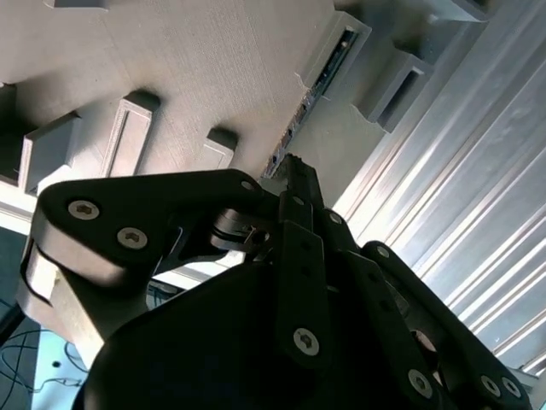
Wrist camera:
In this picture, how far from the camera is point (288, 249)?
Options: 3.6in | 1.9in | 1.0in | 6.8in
3.6in
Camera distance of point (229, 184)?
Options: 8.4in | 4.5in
4.5in
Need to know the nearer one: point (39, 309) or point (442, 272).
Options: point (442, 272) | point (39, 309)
point (39, 309)
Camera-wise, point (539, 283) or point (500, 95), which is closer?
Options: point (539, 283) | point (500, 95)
point (500, 95)
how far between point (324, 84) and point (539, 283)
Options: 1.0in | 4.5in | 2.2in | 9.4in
9.4in
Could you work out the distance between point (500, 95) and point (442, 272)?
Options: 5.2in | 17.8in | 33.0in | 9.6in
5.2in
